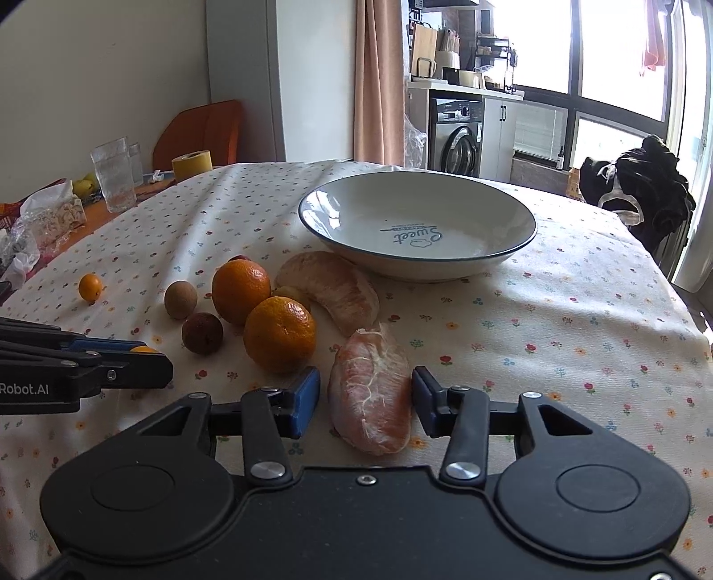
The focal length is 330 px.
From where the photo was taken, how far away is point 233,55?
0.955 metres

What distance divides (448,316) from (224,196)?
1.197ft

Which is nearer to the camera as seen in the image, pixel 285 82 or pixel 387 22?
pixel 285 82

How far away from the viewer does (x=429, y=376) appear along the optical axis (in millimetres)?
127

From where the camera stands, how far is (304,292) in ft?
0.752

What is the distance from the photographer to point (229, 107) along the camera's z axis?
3.407ft

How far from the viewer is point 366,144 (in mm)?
1246

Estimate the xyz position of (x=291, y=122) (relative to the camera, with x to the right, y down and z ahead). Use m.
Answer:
(-0.253, -0.575, 0.990)

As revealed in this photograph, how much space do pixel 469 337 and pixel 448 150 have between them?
177.0cm

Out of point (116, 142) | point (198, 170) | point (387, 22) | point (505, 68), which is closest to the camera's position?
point (116, 142)

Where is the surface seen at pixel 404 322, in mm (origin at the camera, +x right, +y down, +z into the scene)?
(24, 18, 211)

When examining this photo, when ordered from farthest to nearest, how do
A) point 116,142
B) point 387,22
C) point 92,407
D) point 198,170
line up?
point 387,22, point 198,170, point 116,142, point 92,407

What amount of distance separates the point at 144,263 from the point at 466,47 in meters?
3.000

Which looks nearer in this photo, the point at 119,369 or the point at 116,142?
the point at 119,369

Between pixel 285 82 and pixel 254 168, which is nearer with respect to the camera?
pixel 254 168

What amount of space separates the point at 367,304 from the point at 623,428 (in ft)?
0.566

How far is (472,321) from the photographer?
211 millimetres

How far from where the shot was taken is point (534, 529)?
37 millimetres

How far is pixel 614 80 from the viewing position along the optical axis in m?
1.572

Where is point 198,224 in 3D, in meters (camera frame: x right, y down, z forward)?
(-0.188, -0.078, 0.332)

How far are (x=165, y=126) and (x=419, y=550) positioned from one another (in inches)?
61.67

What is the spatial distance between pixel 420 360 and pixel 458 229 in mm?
174

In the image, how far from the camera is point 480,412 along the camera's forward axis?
0.270ft
